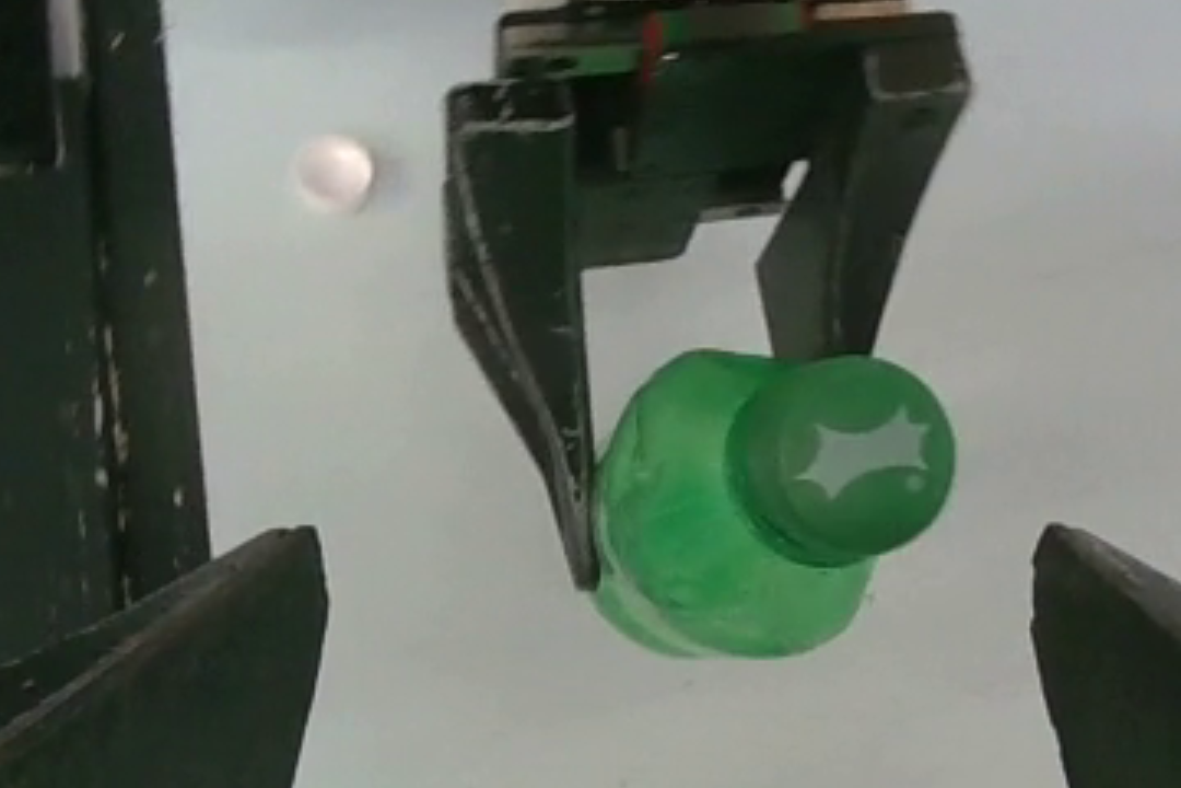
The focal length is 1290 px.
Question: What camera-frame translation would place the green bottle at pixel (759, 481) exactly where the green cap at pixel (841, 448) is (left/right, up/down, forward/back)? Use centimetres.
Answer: 1 cm to the right, 1 cm up and 1 cm back

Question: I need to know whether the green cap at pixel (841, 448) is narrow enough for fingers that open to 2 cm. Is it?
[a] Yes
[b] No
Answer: [b]

